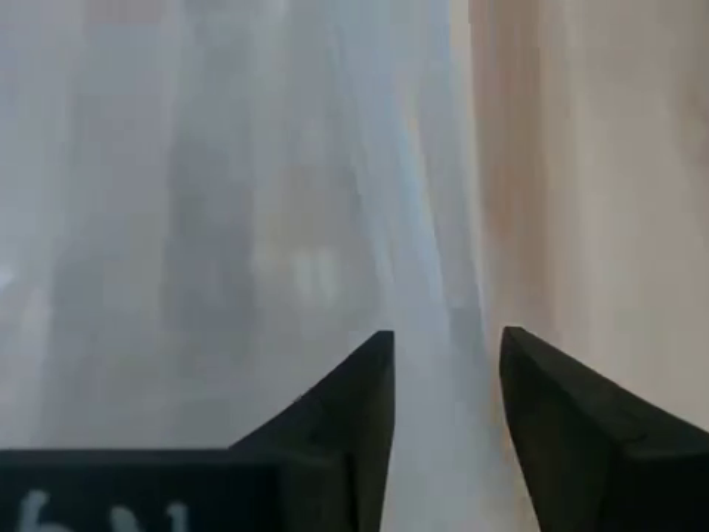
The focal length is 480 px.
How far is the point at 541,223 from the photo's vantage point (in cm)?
19.2

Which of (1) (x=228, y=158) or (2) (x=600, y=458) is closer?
(2) (x=600, y=458)

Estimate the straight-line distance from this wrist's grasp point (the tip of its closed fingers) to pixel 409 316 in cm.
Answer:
8.1

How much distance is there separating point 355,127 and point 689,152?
14.5cm

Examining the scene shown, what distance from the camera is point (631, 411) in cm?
6.4

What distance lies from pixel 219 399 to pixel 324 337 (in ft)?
0.151

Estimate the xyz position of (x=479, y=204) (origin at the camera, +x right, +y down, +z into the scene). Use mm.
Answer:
(52, -26, 195)

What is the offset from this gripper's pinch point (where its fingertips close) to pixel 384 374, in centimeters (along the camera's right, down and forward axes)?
(-1.5, 0.1, -1.8)

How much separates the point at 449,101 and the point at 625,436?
6.87 inches

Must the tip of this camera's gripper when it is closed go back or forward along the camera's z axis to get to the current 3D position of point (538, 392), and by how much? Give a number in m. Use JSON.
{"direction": "back", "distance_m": 0.028}

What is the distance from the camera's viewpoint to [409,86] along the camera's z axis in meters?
0.207

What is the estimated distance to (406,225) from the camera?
195 mm

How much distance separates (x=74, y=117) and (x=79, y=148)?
0.047 feet

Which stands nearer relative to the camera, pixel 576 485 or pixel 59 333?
pixel 576 485

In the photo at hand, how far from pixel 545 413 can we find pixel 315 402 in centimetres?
3.8

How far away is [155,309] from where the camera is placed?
195 millimetres

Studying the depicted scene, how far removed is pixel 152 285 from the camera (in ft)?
0.646

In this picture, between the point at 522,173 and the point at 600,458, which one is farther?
the point at 522,173

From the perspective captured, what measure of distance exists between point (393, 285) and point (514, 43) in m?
0.123

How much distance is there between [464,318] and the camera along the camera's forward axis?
0.187 meters

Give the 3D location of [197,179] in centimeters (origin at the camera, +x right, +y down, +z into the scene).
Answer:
(-6.5, -3.6, 20.4)

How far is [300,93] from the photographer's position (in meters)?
0.209

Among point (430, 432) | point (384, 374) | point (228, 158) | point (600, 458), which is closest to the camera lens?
point (600, 458)

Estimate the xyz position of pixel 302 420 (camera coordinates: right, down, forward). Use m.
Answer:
(-0.007, 0.021, 0.066)

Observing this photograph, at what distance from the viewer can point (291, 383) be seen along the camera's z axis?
0.612ft

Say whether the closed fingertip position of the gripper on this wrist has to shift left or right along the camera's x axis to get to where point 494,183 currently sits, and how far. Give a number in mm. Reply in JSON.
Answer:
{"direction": "right", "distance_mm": 38}

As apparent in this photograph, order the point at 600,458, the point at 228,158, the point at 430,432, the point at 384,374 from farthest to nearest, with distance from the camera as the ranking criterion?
the point at 228,158 → the point at 430,432 → the point at 384,374 → the point at 600,458
